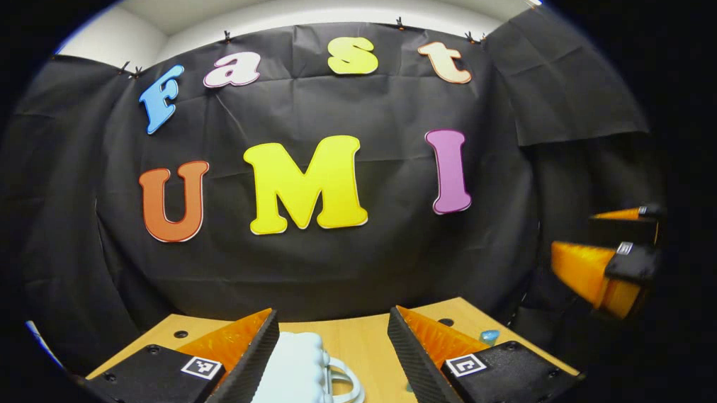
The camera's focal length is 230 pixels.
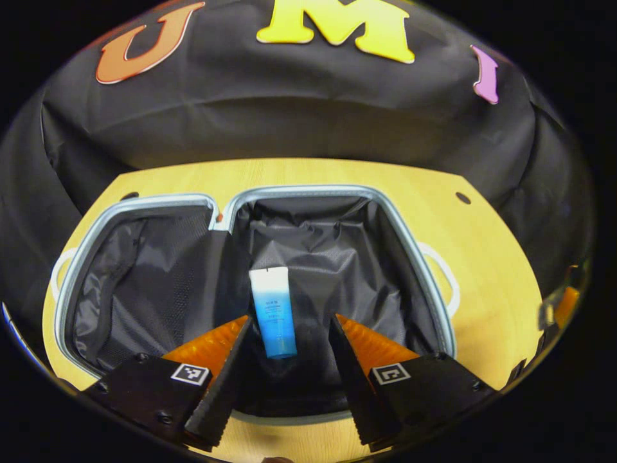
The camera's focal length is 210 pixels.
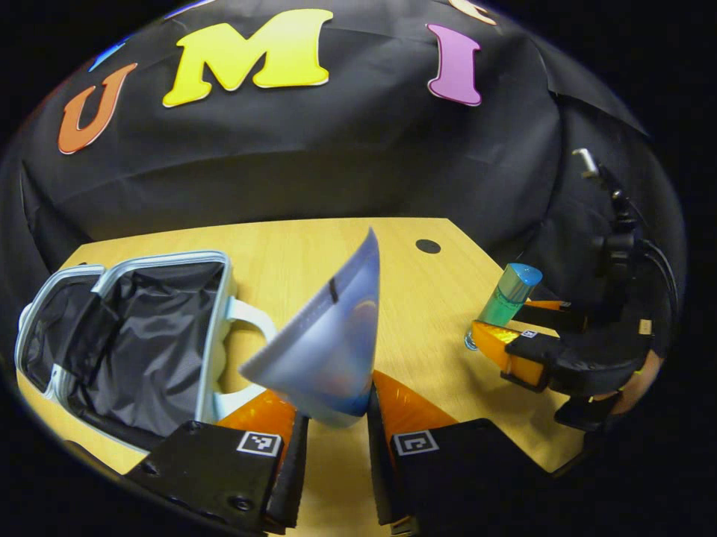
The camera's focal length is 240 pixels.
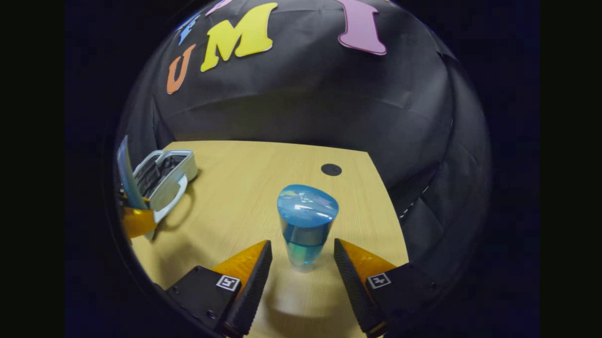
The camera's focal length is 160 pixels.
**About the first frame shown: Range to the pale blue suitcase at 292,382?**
I'd estimate 19.9 cm.

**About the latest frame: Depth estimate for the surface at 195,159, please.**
Around 49.3 cm.

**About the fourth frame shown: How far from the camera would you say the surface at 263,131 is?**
Approximately 61.6 cm.

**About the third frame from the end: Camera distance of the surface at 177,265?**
Estimated at 19.0 cm.

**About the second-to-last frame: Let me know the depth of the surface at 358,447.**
16.4 cm, roughly.

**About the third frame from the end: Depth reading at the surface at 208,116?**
Close to 33.0 cm.

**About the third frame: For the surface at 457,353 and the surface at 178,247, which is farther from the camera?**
The surface at 178,247, it's more distant.

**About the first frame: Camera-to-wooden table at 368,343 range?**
Approximately 46.6 cm.

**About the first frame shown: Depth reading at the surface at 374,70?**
Close to 66.8 cm.

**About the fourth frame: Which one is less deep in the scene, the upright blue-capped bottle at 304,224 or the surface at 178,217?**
I'd say the upright blue-capped bottle at 304,224.

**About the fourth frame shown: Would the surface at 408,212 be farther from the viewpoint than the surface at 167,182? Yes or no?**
yes

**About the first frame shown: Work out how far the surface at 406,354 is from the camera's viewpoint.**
Its depth is about 8.9 cm.

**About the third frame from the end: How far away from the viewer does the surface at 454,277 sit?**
Close to 26.9 cm.

